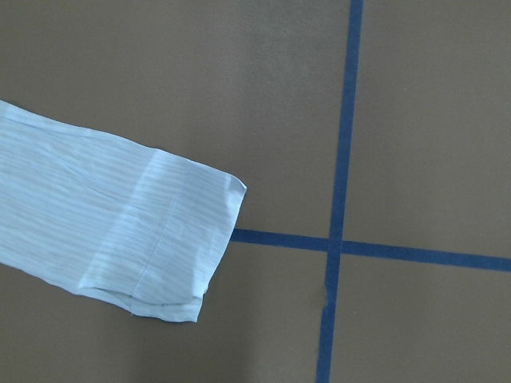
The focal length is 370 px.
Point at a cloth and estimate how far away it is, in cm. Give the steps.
Pixel: (123, 223)
Edge pixels: (74, 293), (125, 139)
Size in the image = sqrt((125 - 74)**2 + (293 - 139)**2) = 162 px
Real size ~ 12.2 cm
Depth = focal length * real size / size in the image = 370 * 12.2 / 162 = 27.9 cm
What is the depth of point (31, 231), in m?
0.282
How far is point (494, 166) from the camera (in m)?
0.281
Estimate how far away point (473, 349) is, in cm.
26.9
